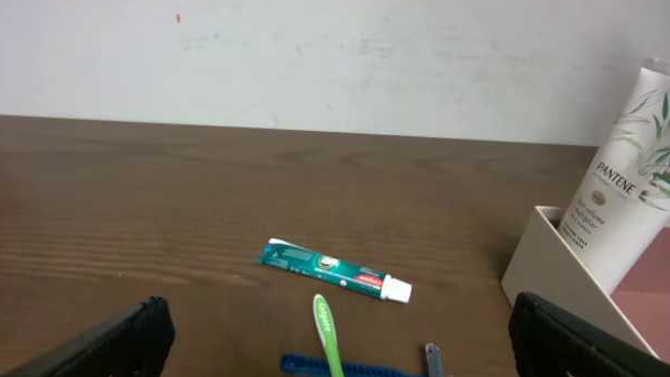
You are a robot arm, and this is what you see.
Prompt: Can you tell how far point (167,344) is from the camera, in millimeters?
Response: 93

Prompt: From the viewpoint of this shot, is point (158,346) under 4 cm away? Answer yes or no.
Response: No

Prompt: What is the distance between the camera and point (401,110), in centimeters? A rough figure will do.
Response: 60

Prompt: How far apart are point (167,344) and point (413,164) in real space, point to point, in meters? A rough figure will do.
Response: 0.48

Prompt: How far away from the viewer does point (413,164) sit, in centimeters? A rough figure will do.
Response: 54

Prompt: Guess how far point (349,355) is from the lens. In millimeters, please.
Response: 267

